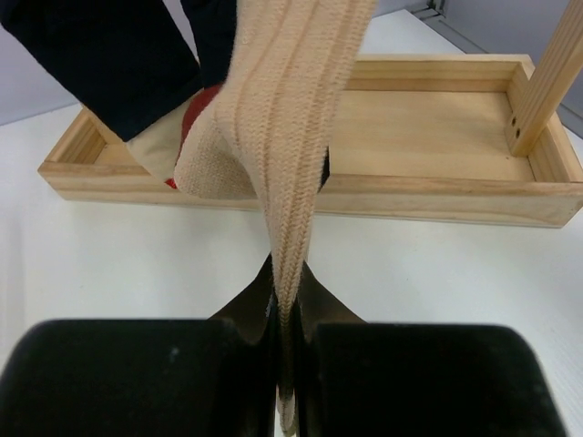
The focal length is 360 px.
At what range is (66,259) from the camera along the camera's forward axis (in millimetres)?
384

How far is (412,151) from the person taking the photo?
0.43 meters

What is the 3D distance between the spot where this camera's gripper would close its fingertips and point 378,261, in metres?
0.22

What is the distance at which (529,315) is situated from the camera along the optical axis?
309 millimetres

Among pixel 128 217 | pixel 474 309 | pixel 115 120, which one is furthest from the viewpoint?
pixel 128 217

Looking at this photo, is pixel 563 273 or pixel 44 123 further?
pixel 44 123

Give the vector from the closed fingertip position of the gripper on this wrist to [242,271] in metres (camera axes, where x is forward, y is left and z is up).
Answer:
(0.209, 0.046, -0.033)

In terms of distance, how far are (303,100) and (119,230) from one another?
38.4 cm

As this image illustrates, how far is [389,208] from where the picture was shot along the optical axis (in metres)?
0.37

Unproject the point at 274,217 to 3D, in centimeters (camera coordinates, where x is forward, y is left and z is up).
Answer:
(8.2, 0.4, 0.1)

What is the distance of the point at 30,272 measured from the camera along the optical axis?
1.239 ft

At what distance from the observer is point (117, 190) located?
40.4cm

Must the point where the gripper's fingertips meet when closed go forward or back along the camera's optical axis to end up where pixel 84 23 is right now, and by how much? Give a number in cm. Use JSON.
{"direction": "forward", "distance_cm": 4.6}

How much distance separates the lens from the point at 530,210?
342 millimetres

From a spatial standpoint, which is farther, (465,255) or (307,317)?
(465,255)

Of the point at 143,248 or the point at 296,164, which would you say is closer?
the point at 296,164

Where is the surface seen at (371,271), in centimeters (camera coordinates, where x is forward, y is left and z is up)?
(34.7, -7.6, -5.0)

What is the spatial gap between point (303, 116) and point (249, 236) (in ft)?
1.03

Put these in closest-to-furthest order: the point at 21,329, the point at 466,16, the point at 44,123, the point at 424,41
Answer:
the point at 21,329
the point at 44,123
the point at 424,41
the point at 466,16

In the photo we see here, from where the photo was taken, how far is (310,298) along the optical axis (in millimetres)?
96

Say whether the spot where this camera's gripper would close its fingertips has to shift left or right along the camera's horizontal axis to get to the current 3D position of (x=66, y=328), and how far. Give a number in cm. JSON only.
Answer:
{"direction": "left", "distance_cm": 1.9}

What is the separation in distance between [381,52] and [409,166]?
0.26 metres

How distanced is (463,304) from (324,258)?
0.437 feet

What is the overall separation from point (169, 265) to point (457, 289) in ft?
0.93

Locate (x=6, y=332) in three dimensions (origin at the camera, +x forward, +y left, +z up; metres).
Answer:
(0.340, 0.274, -0.108)

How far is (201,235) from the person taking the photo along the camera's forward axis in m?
0.39

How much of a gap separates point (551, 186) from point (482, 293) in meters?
0.12
